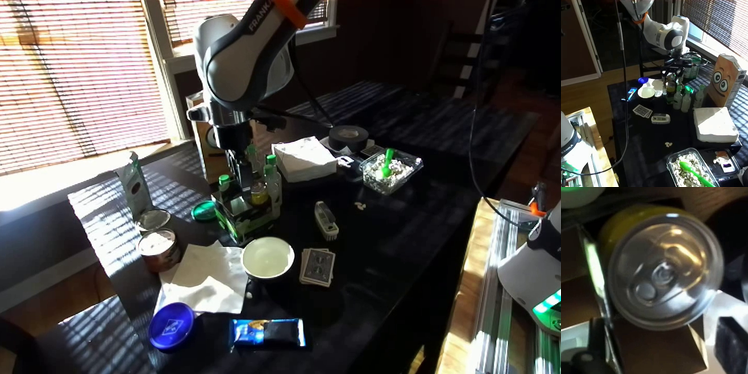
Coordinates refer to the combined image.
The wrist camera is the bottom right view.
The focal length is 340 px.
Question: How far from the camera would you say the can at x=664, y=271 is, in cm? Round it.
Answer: 14

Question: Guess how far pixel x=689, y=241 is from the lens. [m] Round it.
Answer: 0.14

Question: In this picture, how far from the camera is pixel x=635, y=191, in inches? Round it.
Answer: 11

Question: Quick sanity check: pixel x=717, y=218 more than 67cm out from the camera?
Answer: No.

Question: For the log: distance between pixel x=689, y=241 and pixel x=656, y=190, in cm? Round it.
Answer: 15

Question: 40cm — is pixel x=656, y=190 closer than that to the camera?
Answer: Yes.

